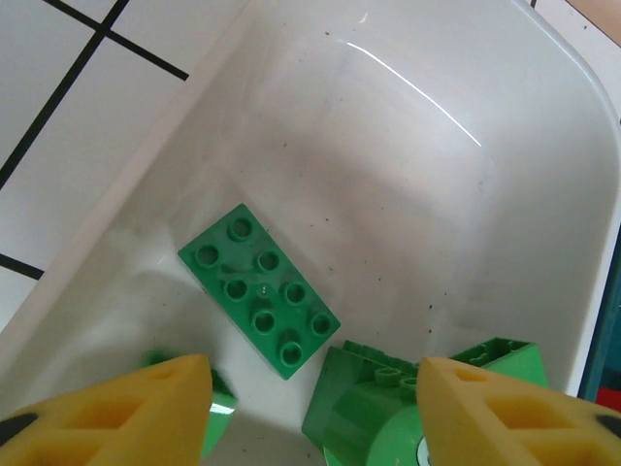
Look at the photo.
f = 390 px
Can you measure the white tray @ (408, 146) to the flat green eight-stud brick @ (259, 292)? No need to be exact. 11 centimeters
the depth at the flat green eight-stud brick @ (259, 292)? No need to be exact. 15 centimeters
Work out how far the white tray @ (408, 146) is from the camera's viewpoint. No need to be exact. 20 centimeters
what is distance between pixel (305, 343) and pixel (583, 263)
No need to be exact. 12 centimeters
